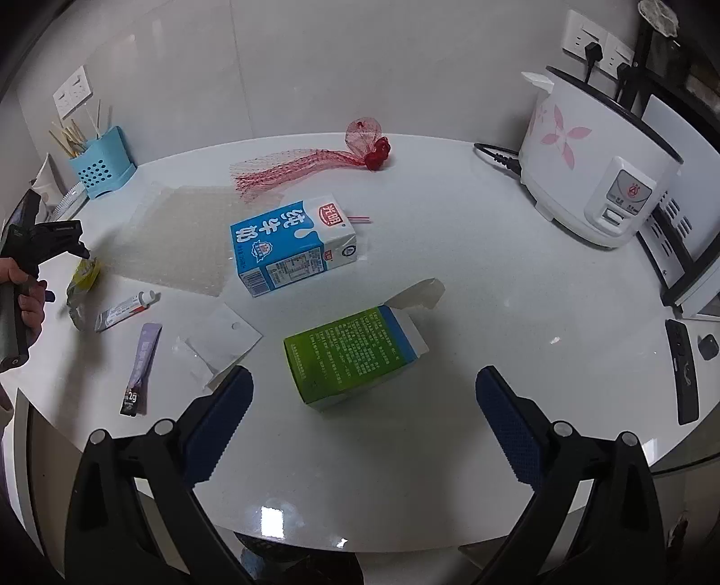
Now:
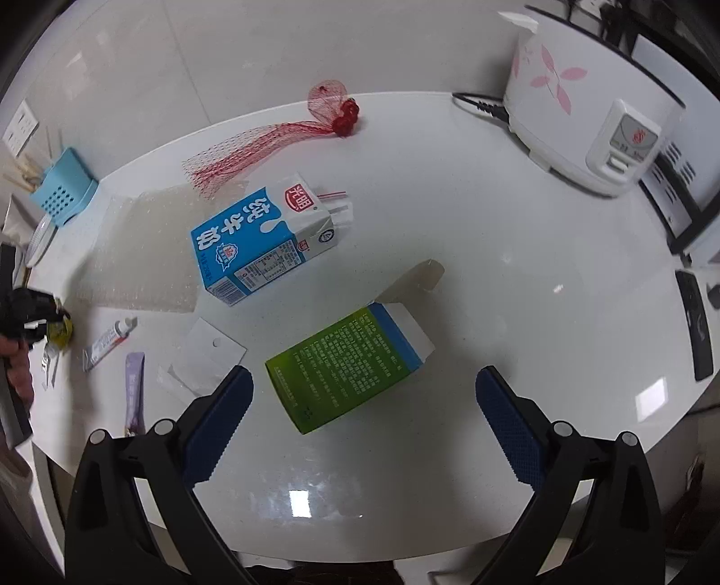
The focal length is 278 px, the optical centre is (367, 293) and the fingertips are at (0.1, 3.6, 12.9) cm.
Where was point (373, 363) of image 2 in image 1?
[376, 352]
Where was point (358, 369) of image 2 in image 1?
[362, 355]
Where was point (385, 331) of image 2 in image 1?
[389, 328]
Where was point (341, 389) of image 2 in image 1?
[346, 369]
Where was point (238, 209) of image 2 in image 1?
[276, 215]
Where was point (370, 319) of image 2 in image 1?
[378, 317]
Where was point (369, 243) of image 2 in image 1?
[383, 263]
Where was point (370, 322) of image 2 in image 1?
[378, 319]
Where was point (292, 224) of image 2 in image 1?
[322, 235]
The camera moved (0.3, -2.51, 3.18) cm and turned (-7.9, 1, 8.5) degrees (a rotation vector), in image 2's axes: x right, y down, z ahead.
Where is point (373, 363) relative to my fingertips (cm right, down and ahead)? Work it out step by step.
In image 1: (376, 352)
Lens distortion: small
Without the rotation = (376, 352) rotated by (7.9, -1, -8.5) degrees = (377, 311)
Parallax in y = 311 - 363 = -52 px
Pixels from centre = 311 - 293 = 18 px
Depth = (focal length · move down - pixels from centre · move ahead) / parallax = (278 · (-2.51) - 18 · 3.18) / (-52) = (-697.78 - 57.24) / (-52) = -755.02 / (-52) = 14.5 cm
Right of the camera = (x - centre x) · depth / focal length = (373 - 367) · 14.5 / 278 = 0.3 cm
Down from the camera = (y - centre y) · depth / focal length = (363 - 293) · 14.5 / 278 = 3.7 cm
From the fingertips = (right, down, depth) - fingertips = (0.3, 3.7, 14.5) - (0.1, 3.6, 12.9) = (0.2, 0.1, 1.6) cm
If I closed now, would that point be between the fingertips? maybe
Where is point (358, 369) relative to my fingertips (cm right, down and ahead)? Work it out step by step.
In image 1: (362, 355)
Lens distortion: small
Without the rotation = (362, 355) rotated by (7.9, -1, -8.5) degrees = (364, 316)
Parallax in y = 316 - 369 = -53 px
Pixels from centre = 316 - 293 = 23 px
Depth = (focal length · move down - pixels from centre · move ahead) / parallax = (278 · (-2.51) - 23 · 3.18) / (-53) = (-697.78 - 73.14) / (-53) = -770.92 / (-53) = 14.5 cm
Right of the camera = (x - centre x) · depth / focal length = (358 - 367) · 14.5 / 278 = -0.5 cm
Down from the camera = (y - centre y) · depth / focal length = (369 - 293) · 14.5 / 278 = 4.0 cm
From the fingertips = (right, down, depth) - fingertips = (-0.5, 4.0, 14.5) - (0.1, 3.6, 12.9) = (-0.6, 0.4, 1.6) cm
If I closed now, would that point be between the fingertips? maybe
